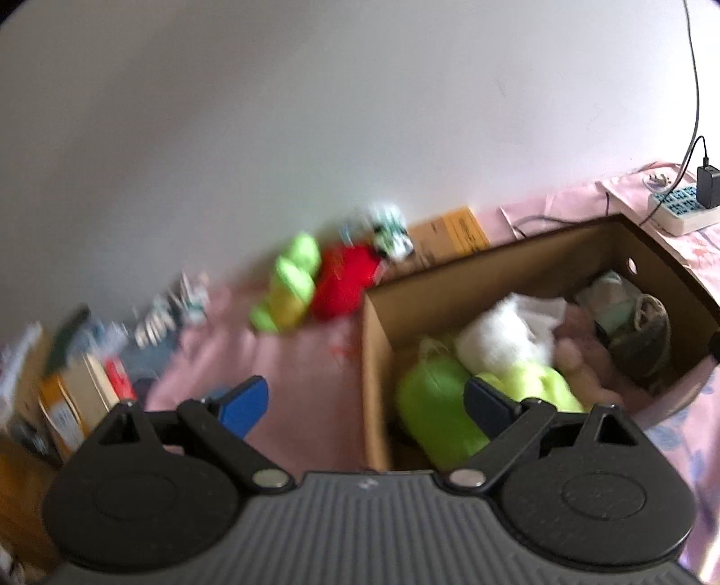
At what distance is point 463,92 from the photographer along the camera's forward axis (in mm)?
449

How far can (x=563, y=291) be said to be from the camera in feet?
1.165

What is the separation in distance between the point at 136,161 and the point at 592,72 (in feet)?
2.838

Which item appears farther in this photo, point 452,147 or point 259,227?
point 259,227

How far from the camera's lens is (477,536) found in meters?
0.044

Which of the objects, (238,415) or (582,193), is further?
(582,193)

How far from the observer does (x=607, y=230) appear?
0.993 feet

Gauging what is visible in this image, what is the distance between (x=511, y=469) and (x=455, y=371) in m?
0.212

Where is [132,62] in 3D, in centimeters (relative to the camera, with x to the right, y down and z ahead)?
(-42.7, -42.1, 36.3)

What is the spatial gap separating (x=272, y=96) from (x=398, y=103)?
0.662ft

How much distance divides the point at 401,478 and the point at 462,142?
55.4cm

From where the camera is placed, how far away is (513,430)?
7.8 centimetres

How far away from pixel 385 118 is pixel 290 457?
1.651 feet

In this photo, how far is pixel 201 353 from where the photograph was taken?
53.9 cm

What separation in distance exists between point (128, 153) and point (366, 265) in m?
0.514

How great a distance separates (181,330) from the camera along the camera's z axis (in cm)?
61.8

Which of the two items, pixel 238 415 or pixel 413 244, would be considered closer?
pixel 238 415

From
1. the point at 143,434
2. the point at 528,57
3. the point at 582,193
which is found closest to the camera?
the point at 143,434

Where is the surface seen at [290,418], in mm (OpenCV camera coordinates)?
(-102, 150, 392)

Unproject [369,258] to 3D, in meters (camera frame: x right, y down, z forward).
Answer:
(-0.003, -0.063, 0.514)

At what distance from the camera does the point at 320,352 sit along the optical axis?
46.7 centimetres

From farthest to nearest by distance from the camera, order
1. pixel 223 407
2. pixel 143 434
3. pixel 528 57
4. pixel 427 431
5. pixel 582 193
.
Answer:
pixel 582 193
pixel 528 57
pixel 427 431
pixel 223 407
pixel 143 434

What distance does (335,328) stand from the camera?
49.6 cm
